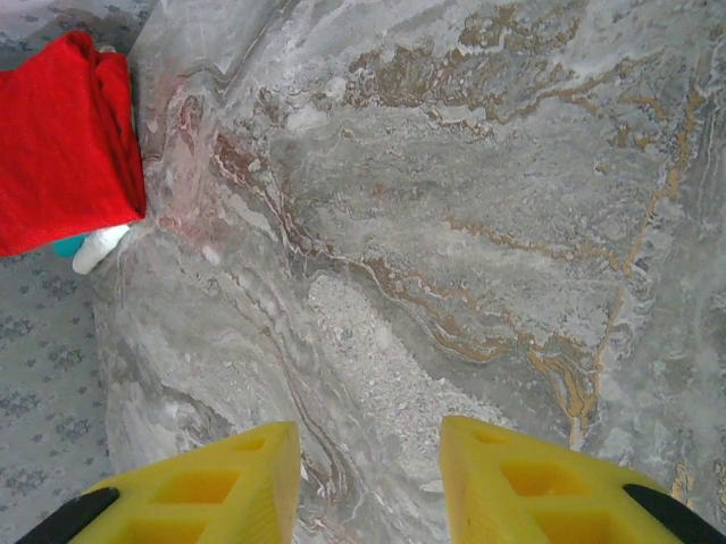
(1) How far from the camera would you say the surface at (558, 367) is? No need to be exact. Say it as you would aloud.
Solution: sixteen centimetres
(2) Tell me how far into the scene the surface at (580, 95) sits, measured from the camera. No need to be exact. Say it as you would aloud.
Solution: fifteen centimetres
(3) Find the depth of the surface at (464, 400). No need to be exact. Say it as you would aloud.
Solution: nineteen centimetres
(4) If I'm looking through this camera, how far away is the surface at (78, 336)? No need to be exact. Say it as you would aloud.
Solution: seventy-three centimetres
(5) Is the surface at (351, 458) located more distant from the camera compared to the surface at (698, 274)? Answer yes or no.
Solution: yes
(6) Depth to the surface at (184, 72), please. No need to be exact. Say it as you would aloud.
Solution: thirty-eight centimetres
